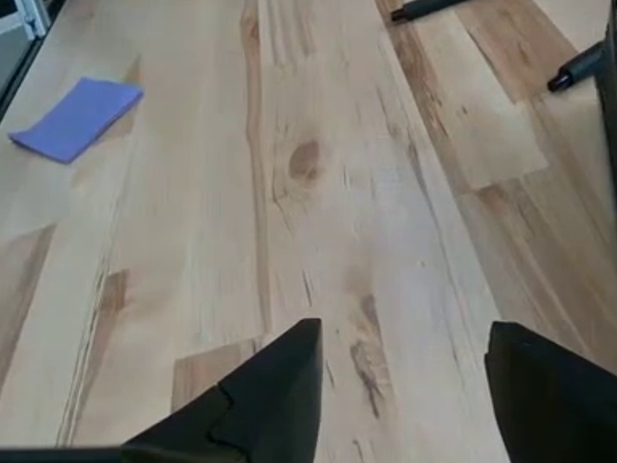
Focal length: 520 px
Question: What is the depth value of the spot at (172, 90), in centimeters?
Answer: That's 38.8 centimeters.

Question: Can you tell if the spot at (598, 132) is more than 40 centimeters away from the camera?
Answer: Nope

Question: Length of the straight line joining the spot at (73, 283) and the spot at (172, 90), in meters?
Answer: About 0.166 meters apart.

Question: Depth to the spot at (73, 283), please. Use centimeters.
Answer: It's 28.3 centimeters away.

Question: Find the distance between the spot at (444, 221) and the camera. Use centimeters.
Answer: 22.2 centimeters or so.

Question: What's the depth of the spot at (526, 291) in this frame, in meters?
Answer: Around 0.186 meters.

